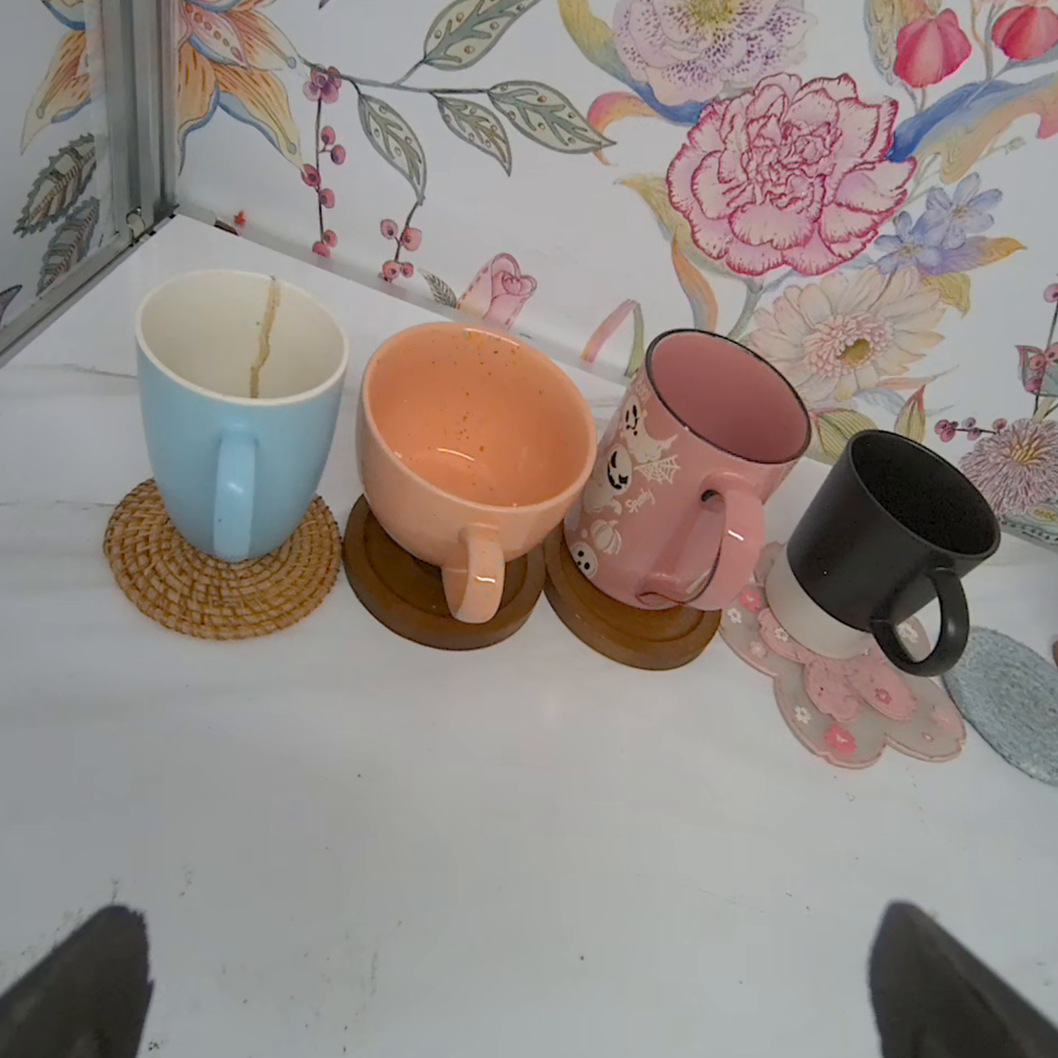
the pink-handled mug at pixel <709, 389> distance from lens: 392 millimeters
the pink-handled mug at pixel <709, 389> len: 138 millimeters
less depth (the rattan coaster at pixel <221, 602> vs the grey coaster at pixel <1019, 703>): the rattan coaster
